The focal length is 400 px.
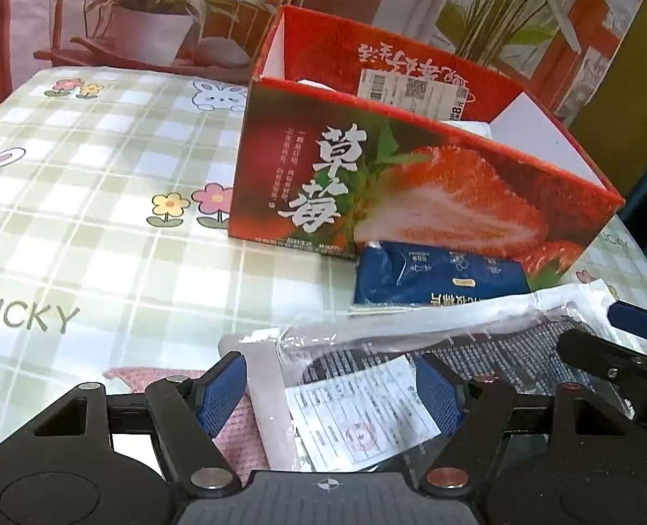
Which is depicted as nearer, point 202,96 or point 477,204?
point 477,204

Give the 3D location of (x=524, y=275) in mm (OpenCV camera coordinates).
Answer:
(161, 10, 294)

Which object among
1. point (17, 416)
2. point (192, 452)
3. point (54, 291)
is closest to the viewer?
point (192, 452)

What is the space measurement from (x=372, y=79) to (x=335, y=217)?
0.714 ft

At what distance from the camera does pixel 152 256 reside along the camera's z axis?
0.258m

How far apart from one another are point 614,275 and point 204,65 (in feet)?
2.079

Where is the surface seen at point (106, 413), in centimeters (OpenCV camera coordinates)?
(-4.9, 3.4, 7.7)

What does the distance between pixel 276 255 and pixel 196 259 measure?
2.28 inches

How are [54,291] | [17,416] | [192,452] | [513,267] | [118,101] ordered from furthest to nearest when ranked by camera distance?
[118,101] → [513,267] → [54,291] → [17,416] → [192,452]

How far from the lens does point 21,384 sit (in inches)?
6.75

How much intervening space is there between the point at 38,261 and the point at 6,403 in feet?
0.340

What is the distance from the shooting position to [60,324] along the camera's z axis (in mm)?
205

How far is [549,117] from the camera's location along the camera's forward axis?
359 millimetres

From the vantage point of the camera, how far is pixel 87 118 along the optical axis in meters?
0.342

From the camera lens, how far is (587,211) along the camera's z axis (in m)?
0.265

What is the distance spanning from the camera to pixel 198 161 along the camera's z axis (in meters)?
0.338

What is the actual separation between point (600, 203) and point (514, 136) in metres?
0.168

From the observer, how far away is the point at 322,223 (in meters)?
0.276

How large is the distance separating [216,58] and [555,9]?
0.519 metres

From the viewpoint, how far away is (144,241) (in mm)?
265

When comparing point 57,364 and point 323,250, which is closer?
point 57,364

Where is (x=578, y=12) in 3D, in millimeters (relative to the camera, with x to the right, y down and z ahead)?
(387, -385, 432)

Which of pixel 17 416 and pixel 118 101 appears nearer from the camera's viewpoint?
pixel 17 416
